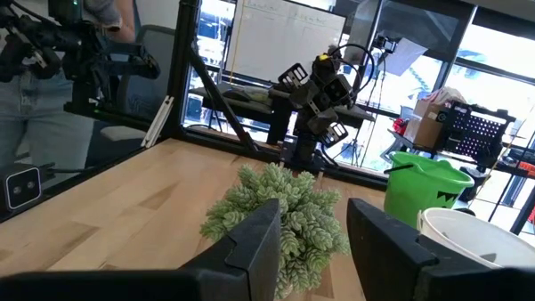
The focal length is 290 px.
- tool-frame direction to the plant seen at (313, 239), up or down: down
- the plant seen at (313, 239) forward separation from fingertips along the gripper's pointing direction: 133 mm
